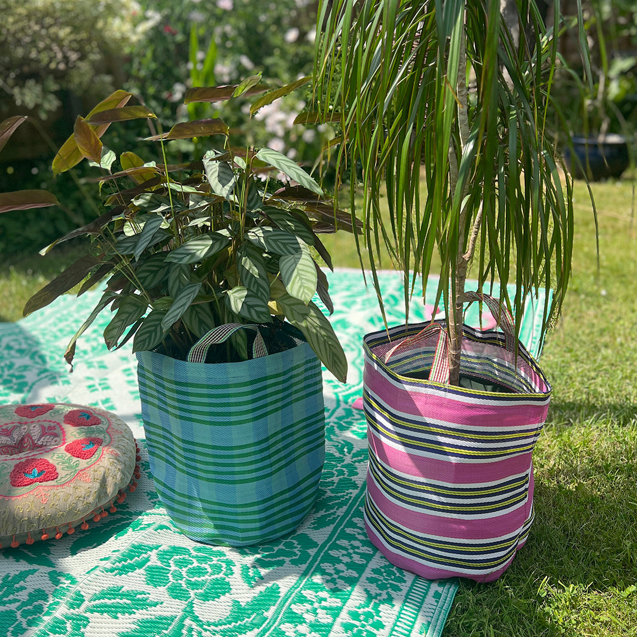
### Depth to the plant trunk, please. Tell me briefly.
About 1.47 m from the camera.

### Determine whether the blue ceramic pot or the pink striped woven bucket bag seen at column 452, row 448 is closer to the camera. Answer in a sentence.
That would be the pink striped woven bucket bag.

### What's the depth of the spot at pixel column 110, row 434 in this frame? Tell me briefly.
1.83 m, roughly.

